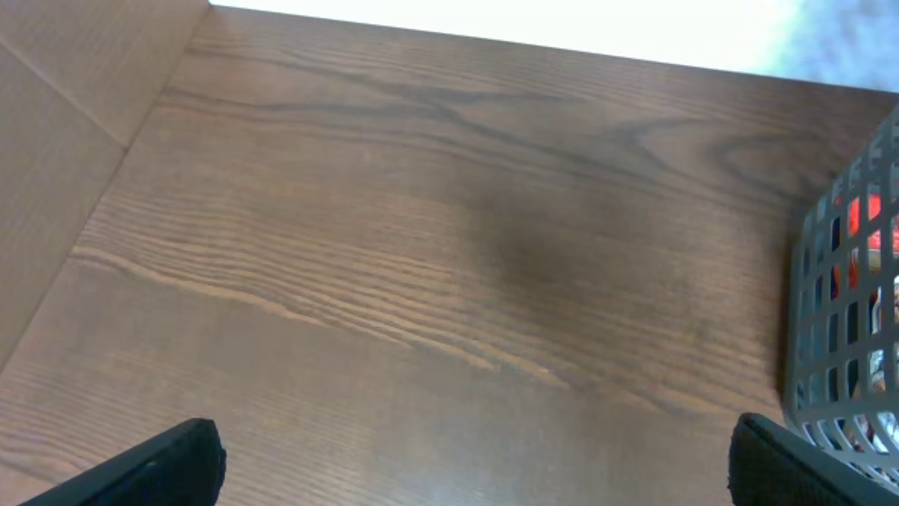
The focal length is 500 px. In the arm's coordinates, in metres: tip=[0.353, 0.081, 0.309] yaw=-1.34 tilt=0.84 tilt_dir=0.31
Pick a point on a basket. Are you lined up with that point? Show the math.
Basket: pixel (861, 374)
Going straight down, the gripper lands at: (488, 467)
Error right in the picture ≈ 0.206 m
Error up in the picture ≈ 0.045 m
Picture right, in the arm's axes = (cos(yaw), sin(yaw)) = (cos(-1.34), sin(-1.34)) = (0.229, -0.973)
Picture up, in the arm's axes = (-sin(yaw), cos(yaw)) = (0.973, 0.229)
Move = error right × picture right + error up × picture up = 0.206 × (0.229, -0.973) + 0.045 × (0.973, 0.229) = (0.091, -0.190) m
Target = tip + move = (0.353, 0.081) + (0.091, -0.190) = (0.444, -0.109) m
Length of the move = √(0.091² + (-0.190)²) = 0.211 m
Lined up (within 0.02 m)? 0.211 ≥ 0.02, so no
